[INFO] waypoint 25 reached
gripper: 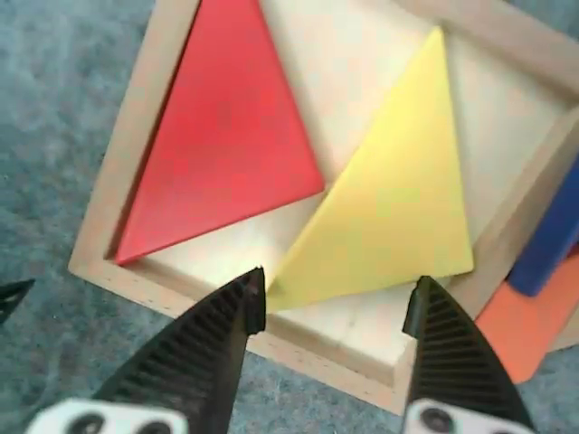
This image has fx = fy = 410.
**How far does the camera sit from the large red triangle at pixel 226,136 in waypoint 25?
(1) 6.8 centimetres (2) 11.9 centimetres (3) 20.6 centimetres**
2

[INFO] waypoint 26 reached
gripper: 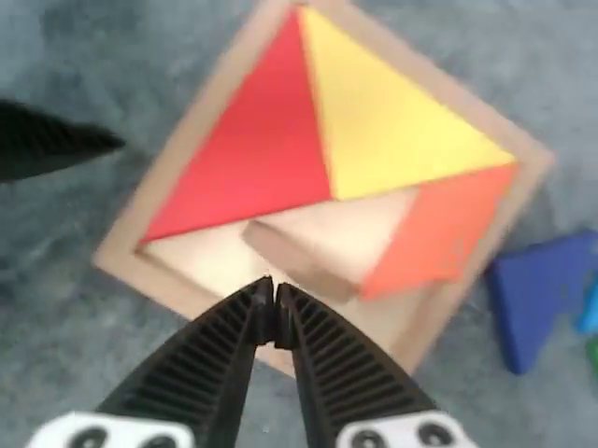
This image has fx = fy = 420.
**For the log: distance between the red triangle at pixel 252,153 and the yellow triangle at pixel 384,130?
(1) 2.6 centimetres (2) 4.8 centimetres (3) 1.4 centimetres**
2

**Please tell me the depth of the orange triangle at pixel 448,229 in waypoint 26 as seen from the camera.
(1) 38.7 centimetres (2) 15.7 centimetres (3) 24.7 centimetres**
2

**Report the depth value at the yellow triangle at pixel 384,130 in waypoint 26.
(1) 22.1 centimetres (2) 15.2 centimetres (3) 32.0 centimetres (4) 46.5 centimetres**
2

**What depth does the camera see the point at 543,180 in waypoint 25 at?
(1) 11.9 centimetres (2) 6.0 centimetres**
1

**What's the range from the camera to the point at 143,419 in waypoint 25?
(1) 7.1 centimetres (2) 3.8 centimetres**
1

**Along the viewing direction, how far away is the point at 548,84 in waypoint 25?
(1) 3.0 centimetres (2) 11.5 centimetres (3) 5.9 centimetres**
2

